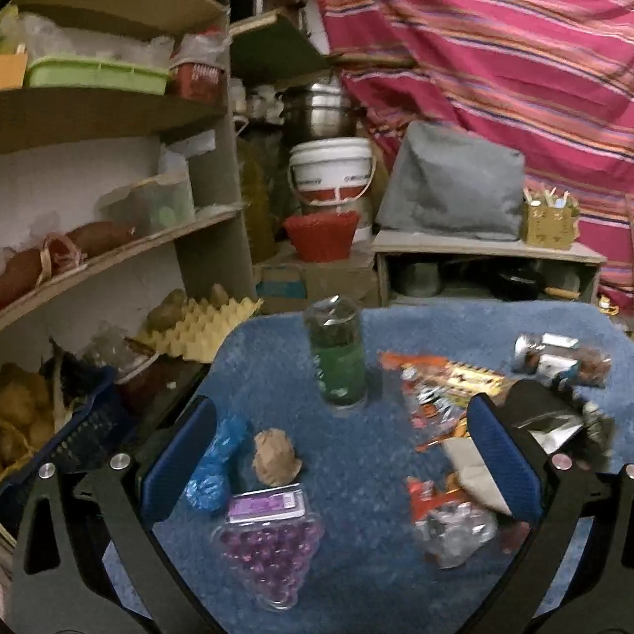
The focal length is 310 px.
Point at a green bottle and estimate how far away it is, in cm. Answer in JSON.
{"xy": [338, 359], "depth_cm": 30.1}
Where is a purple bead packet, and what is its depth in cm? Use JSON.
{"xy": [269, 546], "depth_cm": 18.6}
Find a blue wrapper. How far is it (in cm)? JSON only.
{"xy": [215, 467], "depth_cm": 22.8}
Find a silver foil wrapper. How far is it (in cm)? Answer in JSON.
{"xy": [453, 527], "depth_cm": 14.4}
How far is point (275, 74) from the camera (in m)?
0.945
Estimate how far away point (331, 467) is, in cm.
27.0
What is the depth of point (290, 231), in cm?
84.4
